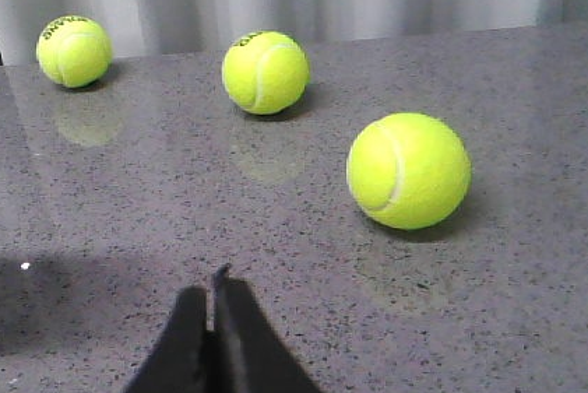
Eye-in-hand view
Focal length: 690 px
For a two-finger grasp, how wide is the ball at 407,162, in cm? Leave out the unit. 6.5
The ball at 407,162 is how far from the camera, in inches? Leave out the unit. 14.5
